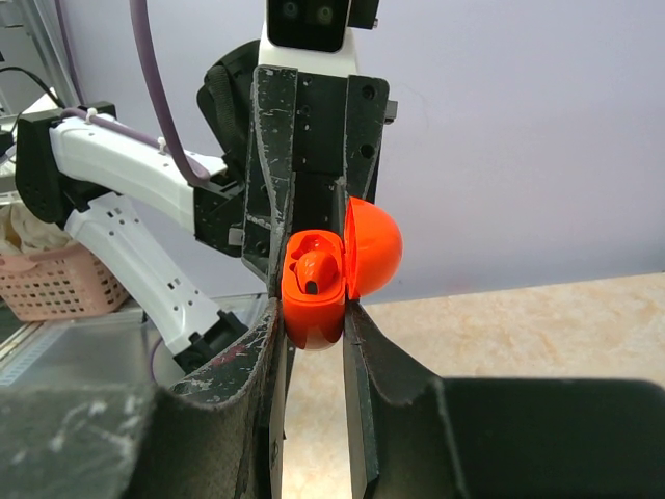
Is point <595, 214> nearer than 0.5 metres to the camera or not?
no
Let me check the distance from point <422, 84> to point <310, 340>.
Around 0.606 metres, point to point.
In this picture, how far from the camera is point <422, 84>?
0.638 metres from the camera.
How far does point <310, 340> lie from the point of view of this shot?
About 0.128 metres.
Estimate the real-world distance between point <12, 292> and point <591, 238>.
Roughly 1.134 metres in a straight line.
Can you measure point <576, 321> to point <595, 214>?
Close to 0.224 metres.
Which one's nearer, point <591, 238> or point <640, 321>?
That would be point <640, 321>.
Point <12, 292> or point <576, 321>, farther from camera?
My answer is point <12, 292>.
